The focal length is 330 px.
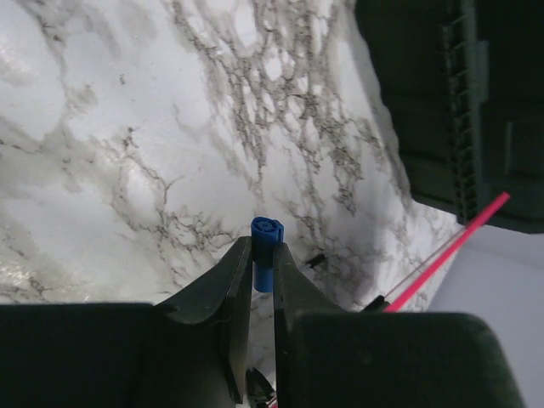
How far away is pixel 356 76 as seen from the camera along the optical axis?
398mm

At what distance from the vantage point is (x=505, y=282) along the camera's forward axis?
87.4cm

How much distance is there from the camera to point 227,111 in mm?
287

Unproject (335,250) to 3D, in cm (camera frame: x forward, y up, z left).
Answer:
(47.4, -6.0, -8.7)

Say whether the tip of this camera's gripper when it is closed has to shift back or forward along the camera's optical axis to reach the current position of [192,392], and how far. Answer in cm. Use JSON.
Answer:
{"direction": "back", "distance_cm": 9.0}

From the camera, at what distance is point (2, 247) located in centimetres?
20.2

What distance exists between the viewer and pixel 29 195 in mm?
204

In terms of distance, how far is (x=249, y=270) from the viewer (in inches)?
4.93

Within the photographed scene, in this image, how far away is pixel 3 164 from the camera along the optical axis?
7.55 inches

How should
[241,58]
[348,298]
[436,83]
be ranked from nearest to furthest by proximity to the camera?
1. [241,58]
2. [436,83]
3. [348,298]

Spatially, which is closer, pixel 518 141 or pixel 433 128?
pixel 518 141

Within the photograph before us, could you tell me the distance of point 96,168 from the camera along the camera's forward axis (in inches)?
8.94

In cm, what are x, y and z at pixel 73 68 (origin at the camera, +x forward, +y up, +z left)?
(20.2, 8.6, 12.3)

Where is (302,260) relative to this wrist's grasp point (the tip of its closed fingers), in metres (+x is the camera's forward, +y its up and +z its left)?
(0.276, -0.048, -0.042)

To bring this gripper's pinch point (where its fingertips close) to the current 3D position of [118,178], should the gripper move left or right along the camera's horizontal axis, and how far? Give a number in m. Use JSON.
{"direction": "left", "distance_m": 0.106}

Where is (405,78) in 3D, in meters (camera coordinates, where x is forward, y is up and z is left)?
(0.388, 0.152, -0.154)

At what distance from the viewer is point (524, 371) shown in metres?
0.75

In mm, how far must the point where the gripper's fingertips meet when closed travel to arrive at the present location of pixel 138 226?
149

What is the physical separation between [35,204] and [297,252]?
0.912 ft

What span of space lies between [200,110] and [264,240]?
166 millimetres

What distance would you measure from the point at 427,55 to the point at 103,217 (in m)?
0.34

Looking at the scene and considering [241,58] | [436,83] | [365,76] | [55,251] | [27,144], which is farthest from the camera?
[365,76]

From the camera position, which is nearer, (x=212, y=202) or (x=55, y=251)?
(x=55, y=251)

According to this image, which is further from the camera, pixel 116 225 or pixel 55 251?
pixel 116 225

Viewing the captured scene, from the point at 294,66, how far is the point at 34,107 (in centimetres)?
22.3

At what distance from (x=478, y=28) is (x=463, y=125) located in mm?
112

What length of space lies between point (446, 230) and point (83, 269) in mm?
810
